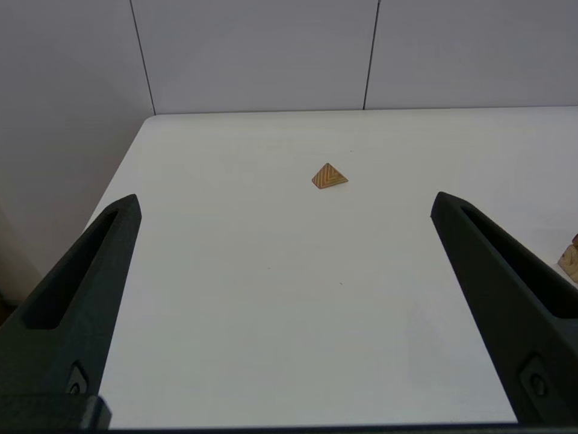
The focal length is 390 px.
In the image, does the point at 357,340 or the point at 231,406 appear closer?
the point at 231,406

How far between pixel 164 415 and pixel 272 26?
58.9 cm

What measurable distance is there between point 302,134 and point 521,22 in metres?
0.404

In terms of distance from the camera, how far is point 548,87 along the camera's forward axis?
0.744 meters

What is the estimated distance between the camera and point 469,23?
663 mm

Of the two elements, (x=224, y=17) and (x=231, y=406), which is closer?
(x=231, y=406)

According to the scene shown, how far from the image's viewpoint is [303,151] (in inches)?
24.68

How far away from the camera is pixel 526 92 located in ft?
2.450

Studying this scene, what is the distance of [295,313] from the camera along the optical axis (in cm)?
38.7

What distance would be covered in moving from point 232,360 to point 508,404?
0.232 metres

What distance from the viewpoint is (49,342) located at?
0.066 metres

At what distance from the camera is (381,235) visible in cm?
47.8

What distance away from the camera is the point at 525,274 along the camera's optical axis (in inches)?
3.65

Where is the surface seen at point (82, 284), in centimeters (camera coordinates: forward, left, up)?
(8.0, 4.4, -1.4)

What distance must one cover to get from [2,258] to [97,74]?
662 mm

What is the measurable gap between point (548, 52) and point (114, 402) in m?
0.836

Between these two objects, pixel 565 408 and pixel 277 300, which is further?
pixel 277 300

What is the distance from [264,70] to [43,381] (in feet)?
2.269

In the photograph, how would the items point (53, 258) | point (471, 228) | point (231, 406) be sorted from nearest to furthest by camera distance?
point (471, 228) < point (231, 406) < point (53, 258)

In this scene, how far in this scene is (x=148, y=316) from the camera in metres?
0.378

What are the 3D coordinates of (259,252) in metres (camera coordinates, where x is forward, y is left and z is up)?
(0.450, 0.035, -0.042)

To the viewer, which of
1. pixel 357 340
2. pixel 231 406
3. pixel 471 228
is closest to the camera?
pixel 471 228

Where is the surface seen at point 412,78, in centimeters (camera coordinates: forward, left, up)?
(71.5, -22.0, 24.9)
